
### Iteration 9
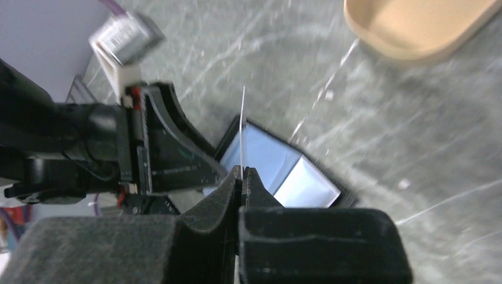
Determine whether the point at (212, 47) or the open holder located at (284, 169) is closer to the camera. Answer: The open holder located at (284, 169)
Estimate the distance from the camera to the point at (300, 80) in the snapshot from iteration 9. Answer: About 29.4 centimetres

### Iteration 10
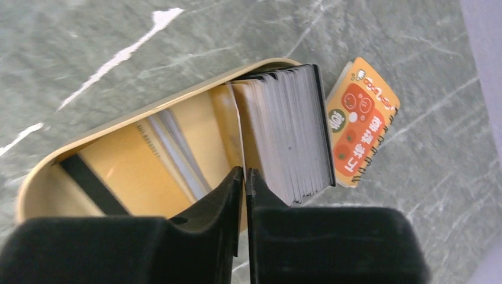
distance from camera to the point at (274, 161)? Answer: About 15.9 centimetres
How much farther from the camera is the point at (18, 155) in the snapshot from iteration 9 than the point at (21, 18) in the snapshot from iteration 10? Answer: 11.0 centimetres
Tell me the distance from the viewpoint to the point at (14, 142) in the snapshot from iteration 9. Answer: About 20.6 centimetres
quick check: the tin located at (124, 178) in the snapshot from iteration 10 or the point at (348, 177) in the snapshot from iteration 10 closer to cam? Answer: The tin located at (124, 178) in the snapshot from iteration 10
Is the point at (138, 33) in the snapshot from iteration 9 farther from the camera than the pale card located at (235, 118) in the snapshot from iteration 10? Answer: Yes
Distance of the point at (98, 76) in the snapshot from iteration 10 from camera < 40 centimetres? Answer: Yes
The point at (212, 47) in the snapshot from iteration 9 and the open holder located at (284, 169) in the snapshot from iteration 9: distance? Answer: About 20.6 centimetres
